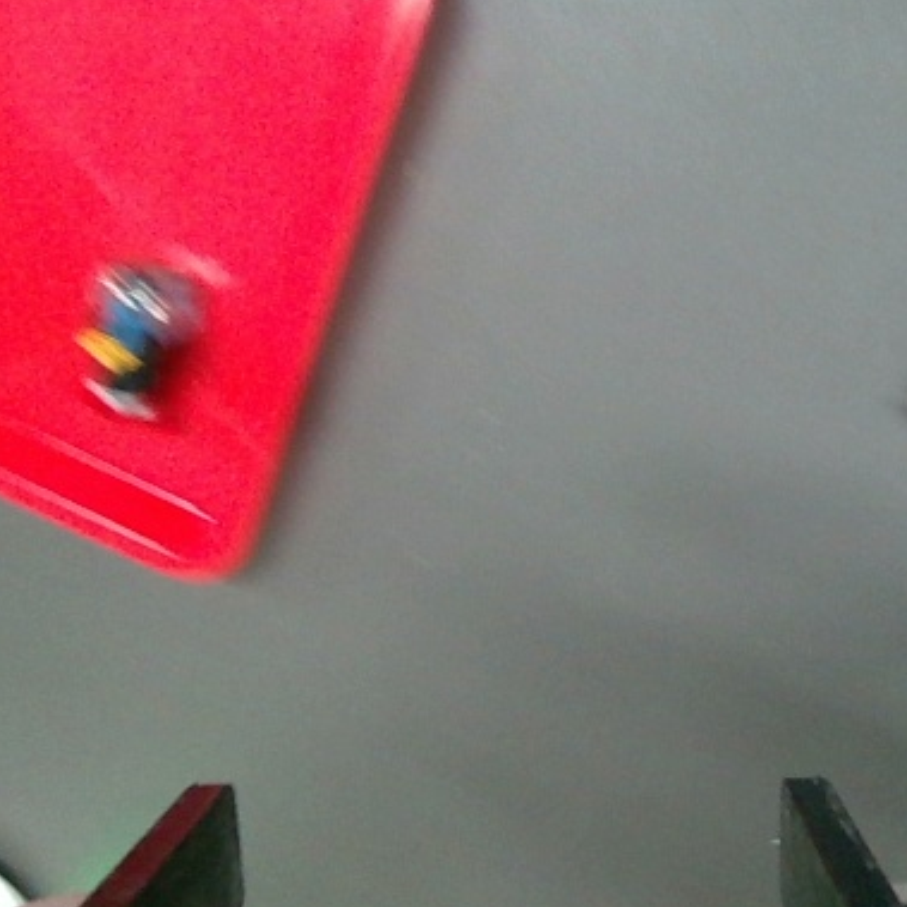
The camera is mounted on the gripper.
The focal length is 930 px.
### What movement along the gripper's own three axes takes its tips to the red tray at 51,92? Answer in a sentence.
The move is 23.4 cm to the left, 22.5 cm up and 28.7 cm forward.

